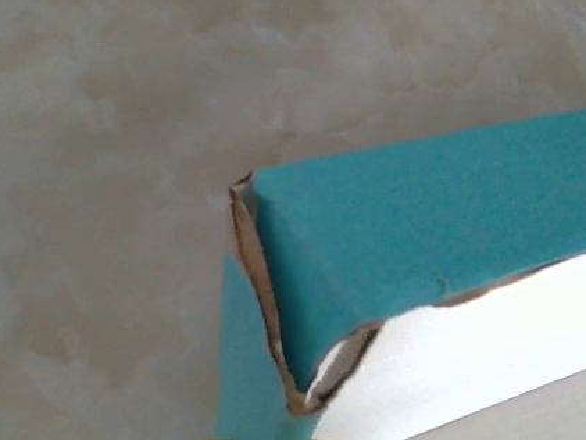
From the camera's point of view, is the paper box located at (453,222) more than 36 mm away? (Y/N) Y
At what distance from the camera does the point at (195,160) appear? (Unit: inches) Approx. 8.2 in
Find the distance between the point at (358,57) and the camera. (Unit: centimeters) Approx. 25.5 cm
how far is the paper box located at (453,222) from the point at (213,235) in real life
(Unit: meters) Approx. 0.142 m
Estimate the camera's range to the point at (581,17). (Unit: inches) Approx. 12.2 in
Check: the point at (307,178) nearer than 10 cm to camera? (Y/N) Y
